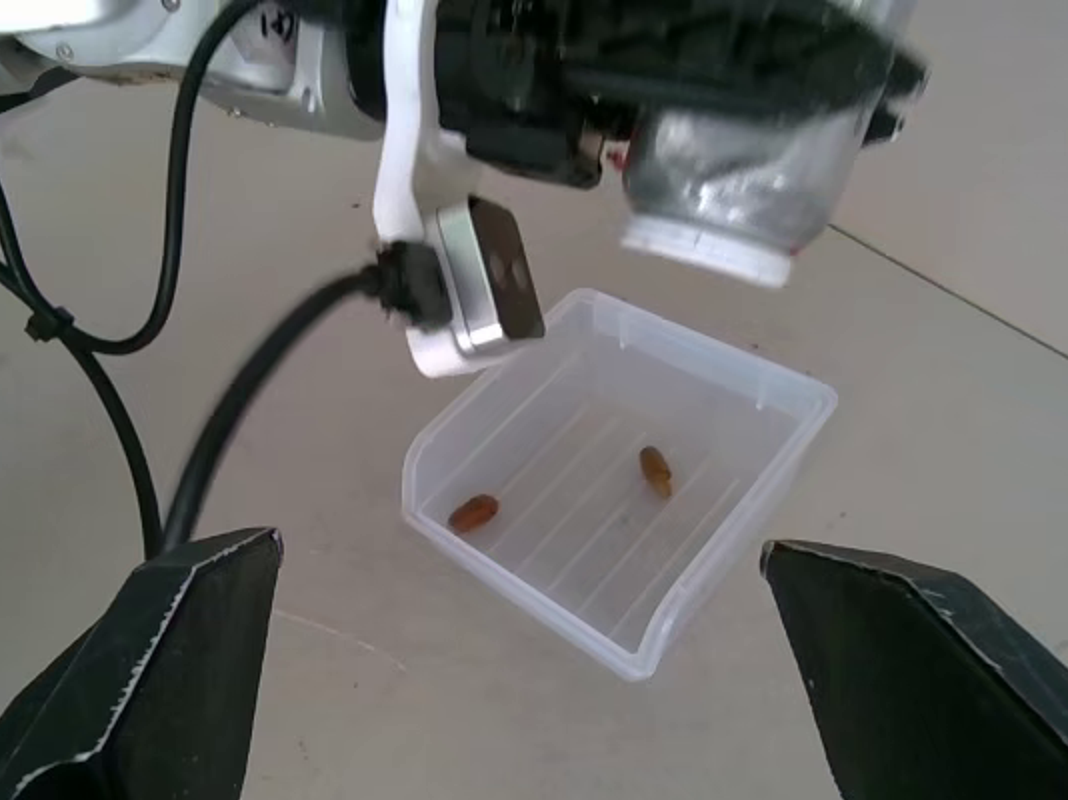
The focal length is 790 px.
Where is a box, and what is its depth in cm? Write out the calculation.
Pixel: (619, 491)
Endpoints: (510, 601), (694, 332)
Apparent span = √((694 − 510)² + (601 − 332)²) = 326 px
Real span ≈ 11.9 cm
Depth = focal length × real span ÷ apparent span = 790 × 11.9 ÷ 326 = 28.8 cm
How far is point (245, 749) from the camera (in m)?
0.088
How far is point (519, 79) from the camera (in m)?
0.165
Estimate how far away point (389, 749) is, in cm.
25.0
